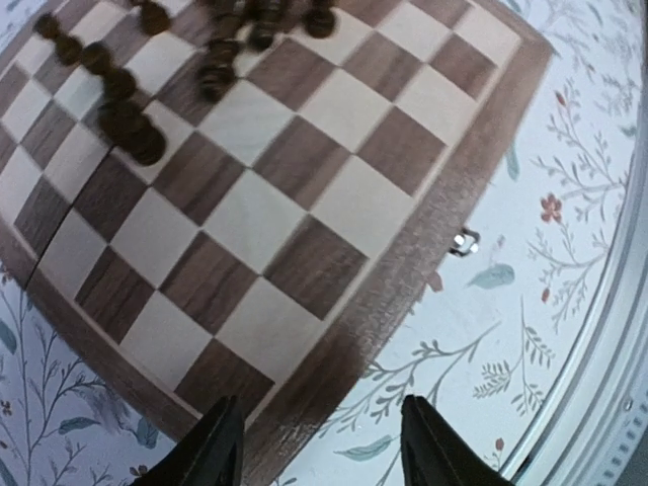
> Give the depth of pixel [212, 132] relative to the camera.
I'd say 135 mm.
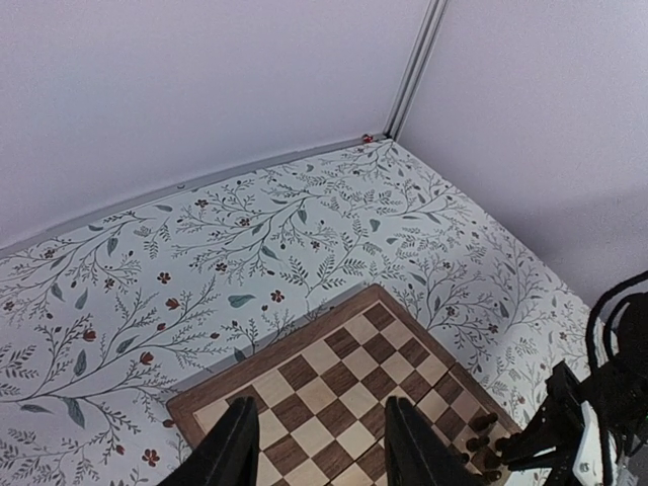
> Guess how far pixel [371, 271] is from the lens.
479 mm or so.
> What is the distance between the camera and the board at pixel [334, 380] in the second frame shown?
About 327 mm from the camera.
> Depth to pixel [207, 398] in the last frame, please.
Around 284 mm.
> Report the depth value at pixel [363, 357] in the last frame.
353 mm or so.
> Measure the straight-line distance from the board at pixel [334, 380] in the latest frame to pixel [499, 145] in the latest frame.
Roughly 598 mm in a straight line.
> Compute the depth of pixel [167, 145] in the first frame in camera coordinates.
Looks like 133 mm.
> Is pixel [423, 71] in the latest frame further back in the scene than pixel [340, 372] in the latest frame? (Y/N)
Y
